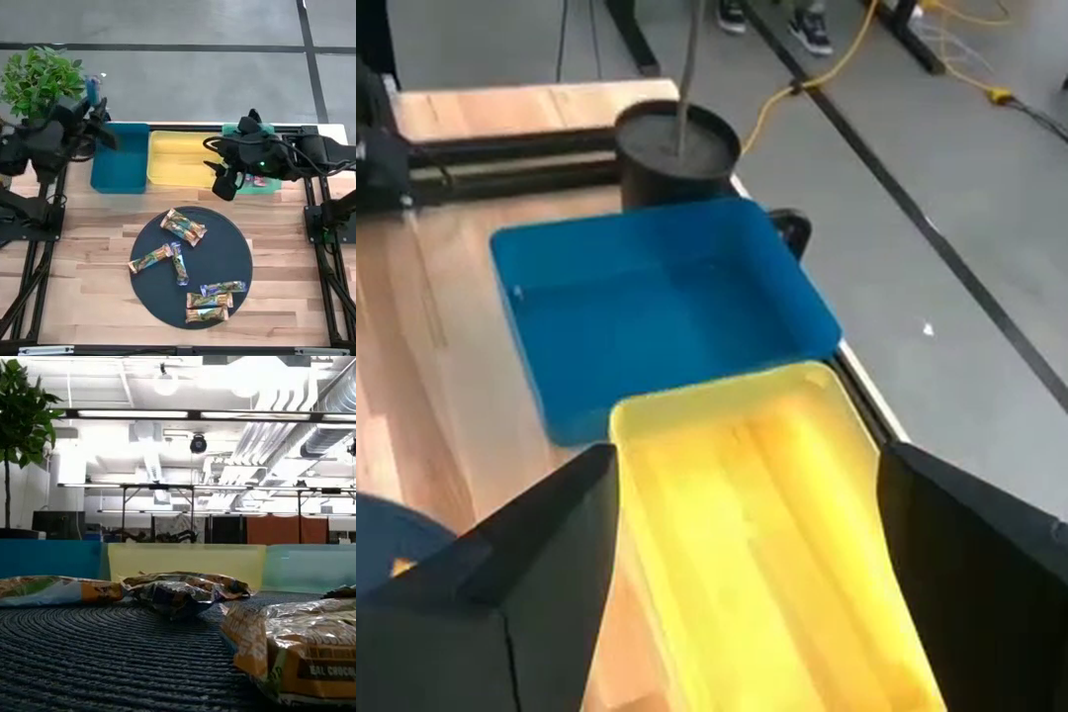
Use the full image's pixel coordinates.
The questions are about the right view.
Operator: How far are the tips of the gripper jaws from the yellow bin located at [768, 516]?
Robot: 40.2 centimeters
